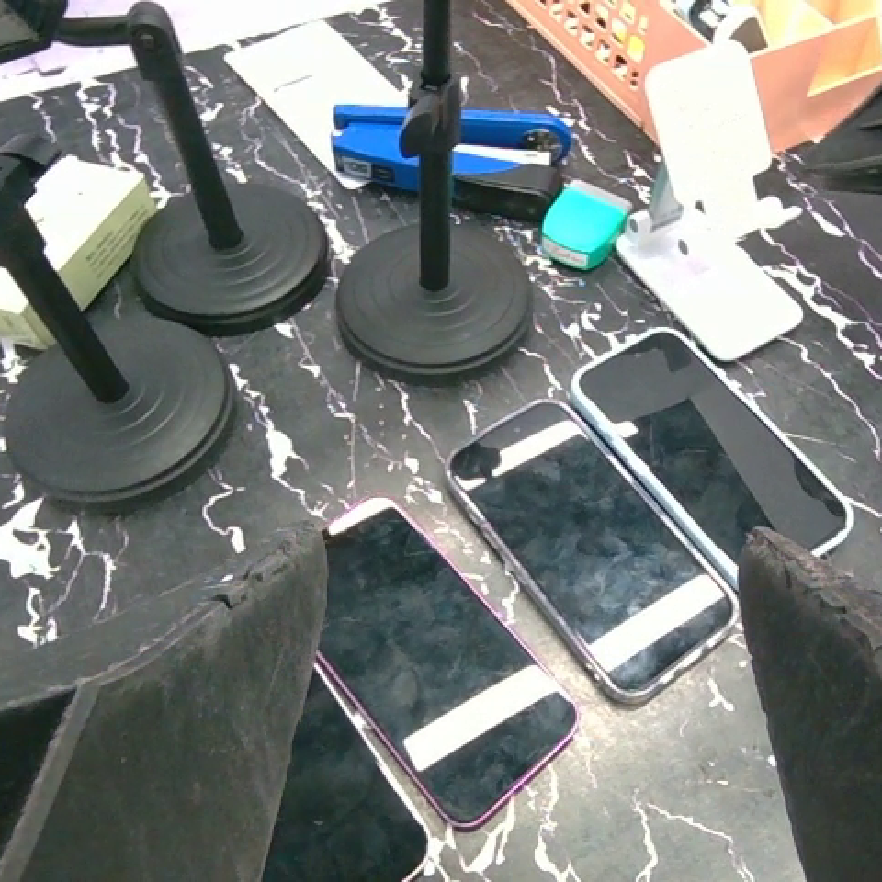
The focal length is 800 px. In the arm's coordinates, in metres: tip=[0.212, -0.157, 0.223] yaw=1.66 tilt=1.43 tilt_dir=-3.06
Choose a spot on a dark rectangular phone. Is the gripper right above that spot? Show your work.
Dark rectangular phone: pixel (726, 476)
Going straight down, the gripper lands at: (502, 758)
Gap right in the image ≈ 0.108 m
Gap up in the image ≈ 0.135 m
Image right, in the arm's axes = (cos(yaw), sin(yaw)) = (cos(1.66), sin(1.66)) = (-0.089, 0.996)
Image up, in the arm's axes = (-sin(yaw), cos(yaw)) = (-0.996, -0.089)
Move = gap right · image right + gap up · image up = 0.108 · (-0.089, 0.996) + 0.135 · (-0.996, -0.089) = (-0.144, 0.096) m
Target = tip + move = (0.212, -0.157) + (-0.144, 0.096) = (0.068, -0.061) m
Length of the move = √((-0.144)² + 0.096²) = 0.173 m
Lined up (within 0.02 m)? 0.173 ≥ 0.02, so no
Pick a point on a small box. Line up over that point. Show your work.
Small box: pixel (94, 206)
Going straight down, the gripper lands at: (502, 758)
Gap right in the image ≈ -0.236 m
Gap up in the image ≈ 0.283 m
Image right, in the arm's axes = (cos(yaw), sin(yaw)) = (cos(1.66), sin(1.66)) = (-0.089, 0.996)
Image up, in the arm's axes = (-sin(yaw), cos(yaw)) = (-0.996, -0.089)
Move = gap right · image right + gap up · image up = -0.236 · (-0.089, 0.996) + 0.283 · (-0.996, -0.089) = (-0.261, -0.260) m
Target = tip + move = (0.212, -0.157) + (-0.261, -0.260) = (-0.049, -0.417) m
Length of the move = √((-0.261)² + (-0.260)²) = 0.368 m
Lined up already (within 0.02 m)? 0.368 ≥ 0.02, so no
